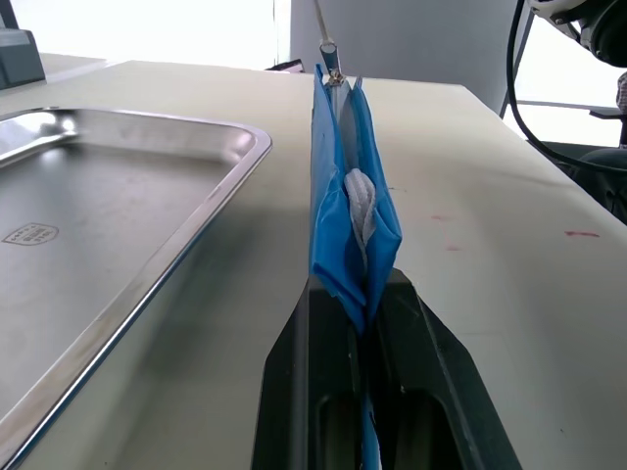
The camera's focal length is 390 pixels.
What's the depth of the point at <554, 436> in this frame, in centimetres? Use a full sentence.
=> The point at <554, 436> sits 12.2 centimetres from the camera.
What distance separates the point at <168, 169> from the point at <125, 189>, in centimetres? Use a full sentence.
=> Going straight from the point at <168, 169> to the point at <125, 189> covers 3.7 centimetres.
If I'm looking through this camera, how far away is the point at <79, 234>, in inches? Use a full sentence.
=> From the lens, the point at <79, 234> is about 8.3 inches away.
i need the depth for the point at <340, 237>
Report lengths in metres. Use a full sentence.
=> From where the picture was taken, the point at <340, 237> is about 0.078 metres away.
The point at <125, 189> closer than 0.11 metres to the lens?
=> No
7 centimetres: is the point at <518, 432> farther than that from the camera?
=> Yes
